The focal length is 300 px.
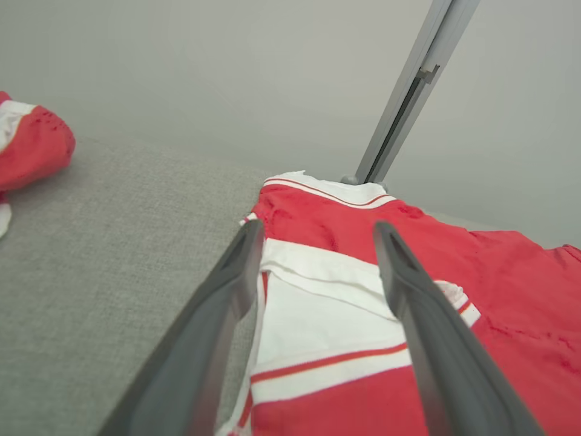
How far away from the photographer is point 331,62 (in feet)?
1.67

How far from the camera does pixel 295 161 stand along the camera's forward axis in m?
0.63

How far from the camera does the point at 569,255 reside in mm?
345

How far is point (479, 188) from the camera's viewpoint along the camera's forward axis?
0.66m

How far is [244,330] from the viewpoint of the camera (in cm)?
17.3

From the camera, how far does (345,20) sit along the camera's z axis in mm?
468

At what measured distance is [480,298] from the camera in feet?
0.77

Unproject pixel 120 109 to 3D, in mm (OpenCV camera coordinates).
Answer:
(-316, -204, 583)

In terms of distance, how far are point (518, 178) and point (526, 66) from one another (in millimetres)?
262

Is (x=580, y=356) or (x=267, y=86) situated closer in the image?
(x=580, y=356)

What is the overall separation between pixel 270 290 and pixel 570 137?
0.77 meters

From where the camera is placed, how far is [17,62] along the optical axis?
0.54 m

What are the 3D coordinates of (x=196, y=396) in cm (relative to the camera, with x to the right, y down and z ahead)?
(-1.8, 3.4, 5.9)

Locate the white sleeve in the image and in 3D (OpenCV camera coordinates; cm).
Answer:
[316, 315], at (1.6, 5.7, 17.6)

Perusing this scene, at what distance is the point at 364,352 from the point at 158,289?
12.3 centimetres

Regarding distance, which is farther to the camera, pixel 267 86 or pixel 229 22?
pixel 267 86

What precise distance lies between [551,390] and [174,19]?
0.64 m
